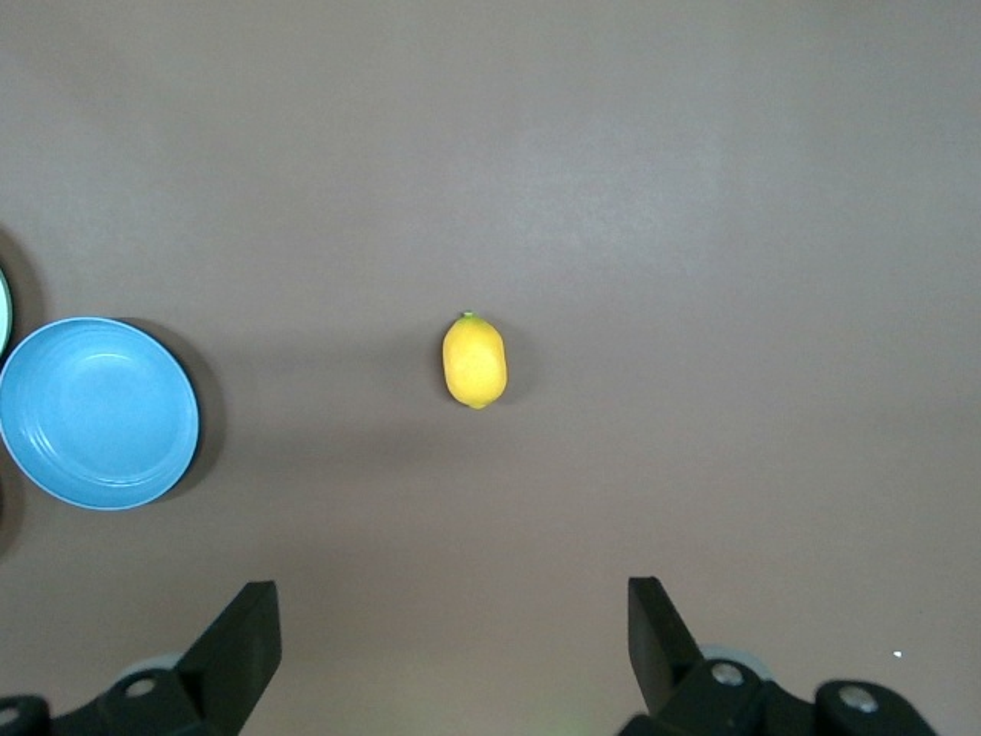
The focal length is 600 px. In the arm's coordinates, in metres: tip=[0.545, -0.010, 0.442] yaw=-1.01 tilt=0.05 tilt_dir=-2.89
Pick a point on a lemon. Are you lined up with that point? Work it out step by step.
Lemon: pixel (475, 367)
Spot straight below the gripper: (484, 366)
Gap right in the image ≈ -0.008 m
Gap up in the image ≈ 0.000 m
Image right, in the arm's axes = (cos(yaw), sin(yaw)) = (cos(-1.01), sin(-1.01)) = (0.532, -0.847)
Image up, in the arm's axes = (-sin(yaw), cos(yaw)) = (0.847, 0.532)
Move = gap right * image right + gap up * image up = -0.008 * (0.532, -0.847) + 0.000 * (0.847, 0.532) = (-0.004, 0.007) m
Target = tip + move = (0.545, -0.010) + (-0.004, 0.007) = (0.541, -0.003) m
Length of the move = sqrt((-0.004)^2 + 0.007^2) = 0.008 m
Lined up (within 0.02 m)? 0.008 < 0.02, so yes
